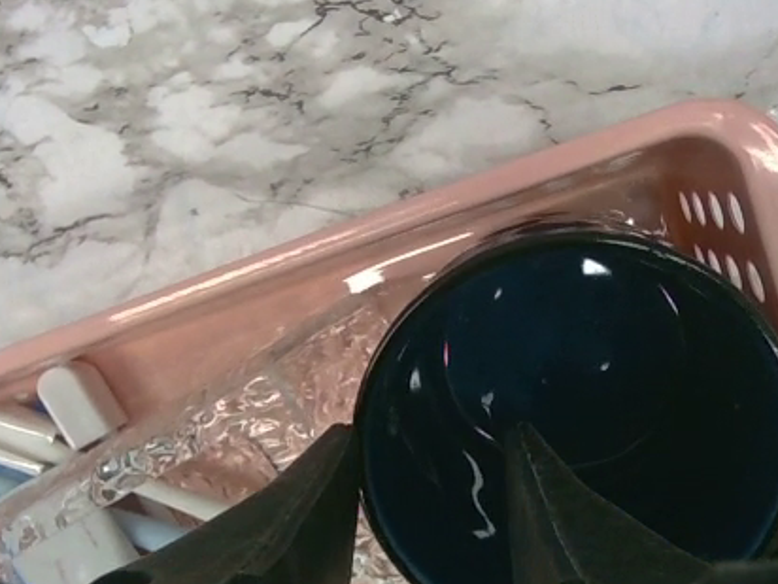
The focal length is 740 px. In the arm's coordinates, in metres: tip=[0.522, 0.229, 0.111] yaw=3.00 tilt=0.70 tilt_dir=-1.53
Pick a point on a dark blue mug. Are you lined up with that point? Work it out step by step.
Dark blue mug: pixel (610, 397)
Going straight down, the gripper lands at: (453, 415)
Gap right in the image ≈ 0.036 m
Gap up in the image ≈ 0.003 m
Image right, in the arm's axes = (cos(yaw), sin(yaw)) = (cos(3.00), sin(3.00)) = (-0.990, 0.141)
Image up, in the arm's axes = (-sin(yaw), cos(yaw)) = (-0.141, -0.990)
Move = gap right × image right + gap up × image up = 0.036 × (-0.990, 0.141) + 0.003 × (-0.141, -0.990) = (-0.036, 0.002) m
New position = tip + move = (0.522, 0.229) + (-0.036, 0.002) = (0.486, 0.231) m
Length of the move = √((-0.036)² + 0.002²) = 0.036 m
Lined up (within 0.02 m)? 0.036 ≥ 0.02, so no
